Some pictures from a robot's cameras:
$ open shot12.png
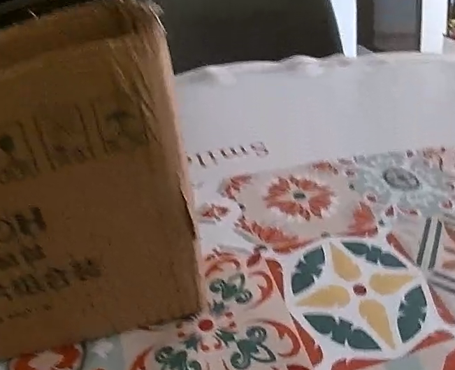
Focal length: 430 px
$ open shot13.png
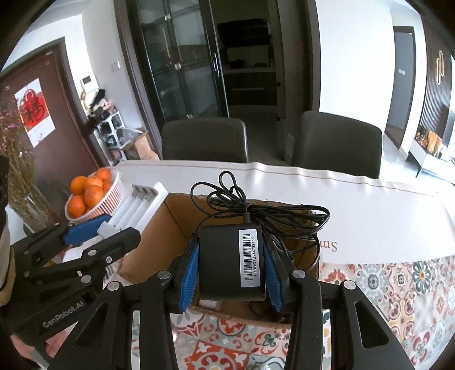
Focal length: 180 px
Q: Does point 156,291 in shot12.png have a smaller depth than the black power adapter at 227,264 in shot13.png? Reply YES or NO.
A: NO
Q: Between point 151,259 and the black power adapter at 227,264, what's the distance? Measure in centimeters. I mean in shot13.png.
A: 20.0
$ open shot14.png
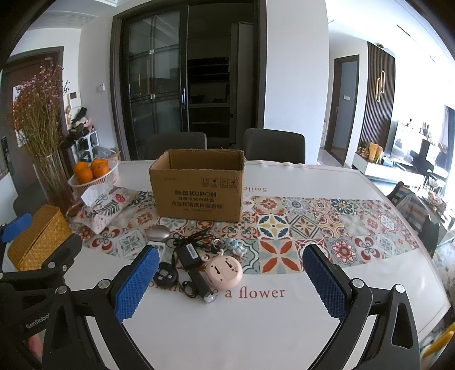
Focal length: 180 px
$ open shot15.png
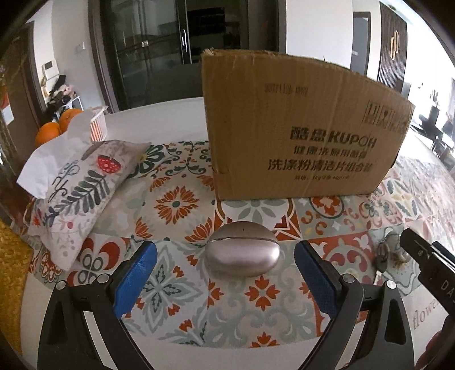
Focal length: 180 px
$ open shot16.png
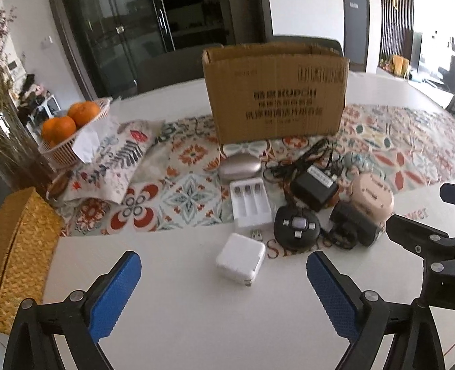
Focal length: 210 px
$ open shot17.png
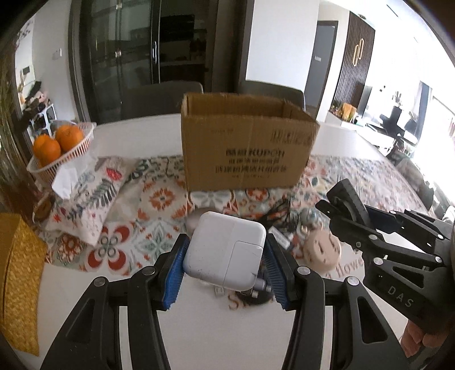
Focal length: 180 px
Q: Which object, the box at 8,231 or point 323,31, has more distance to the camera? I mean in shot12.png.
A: point 323,31
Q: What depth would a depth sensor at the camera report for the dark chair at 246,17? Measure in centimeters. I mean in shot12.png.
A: 75.3
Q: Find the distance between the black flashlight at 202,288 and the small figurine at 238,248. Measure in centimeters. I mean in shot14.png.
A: 12.5
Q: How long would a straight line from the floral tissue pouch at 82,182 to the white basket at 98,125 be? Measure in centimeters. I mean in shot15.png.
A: 24.3
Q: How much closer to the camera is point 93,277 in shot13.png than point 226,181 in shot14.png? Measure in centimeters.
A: 32.4
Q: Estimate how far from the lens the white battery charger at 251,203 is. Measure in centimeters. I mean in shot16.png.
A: 26.7
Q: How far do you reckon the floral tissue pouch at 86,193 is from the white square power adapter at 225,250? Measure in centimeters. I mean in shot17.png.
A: 27.4
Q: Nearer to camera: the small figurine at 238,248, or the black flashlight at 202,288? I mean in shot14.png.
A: black flashlight
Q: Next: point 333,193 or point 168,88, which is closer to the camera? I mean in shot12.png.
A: point 168,88
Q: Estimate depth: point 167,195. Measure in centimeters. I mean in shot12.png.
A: 17.8
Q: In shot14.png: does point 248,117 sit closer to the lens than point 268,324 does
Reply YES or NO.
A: NO
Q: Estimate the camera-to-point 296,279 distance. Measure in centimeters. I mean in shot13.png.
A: 7.1
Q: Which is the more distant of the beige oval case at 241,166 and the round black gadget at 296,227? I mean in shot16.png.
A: beige oval case
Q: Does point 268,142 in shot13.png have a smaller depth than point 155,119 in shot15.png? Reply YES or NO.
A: NO
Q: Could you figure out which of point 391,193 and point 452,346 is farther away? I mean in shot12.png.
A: point 391,193
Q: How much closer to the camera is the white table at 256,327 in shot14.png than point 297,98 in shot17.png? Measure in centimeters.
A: 54.7
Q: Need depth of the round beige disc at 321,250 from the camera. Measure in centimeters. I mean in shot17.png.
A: 22.4
